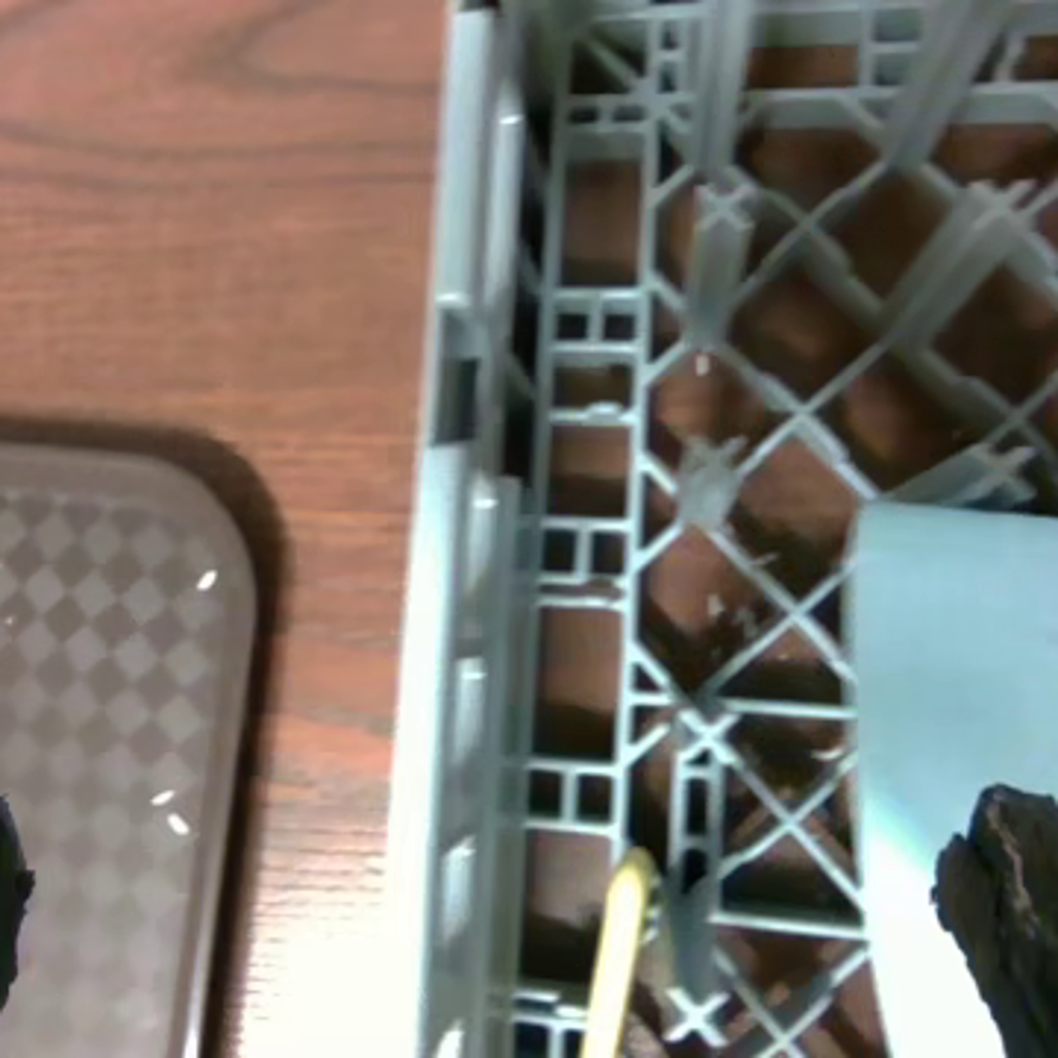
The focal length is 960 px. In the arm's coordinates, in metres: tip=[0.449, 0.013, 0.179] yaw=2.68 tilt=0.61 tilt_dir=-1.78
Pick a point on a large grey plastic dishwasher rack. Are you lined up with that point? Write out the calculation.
Large grey plastic dishwasher rack: pixel (653, 92)
Where the gripper would land, going straight down: (586, 746)
Error right in the picture ≈ 0.024 m
Error up in the picture ≈ 0.188 m
Picture right, in the arm's axes = (cos(yaw), sin(yaw)) = (cos(2.68), sin(2.68)) = (-0.895, 0.445)
Picture up, in the arm's axes = (-sin(yaw), cos(yaw)) = (-0.445, -0.895)
Move = error right × picture right + error up × picture up = 0.024 × (-0.895, 0.445) + 0.188 × (-0.445, -0.895) = (-0.105, -0.158) m
Goal = tip + move = (0.449, 0.013) + (-0.105, -0.158) = (0.344, -0.145) m
Length of the move = √((-0.105)² + (-0.158)²) = 0.190 m
Lined up (within 0.02 m)? 0.190 ≥ 0.02, so no
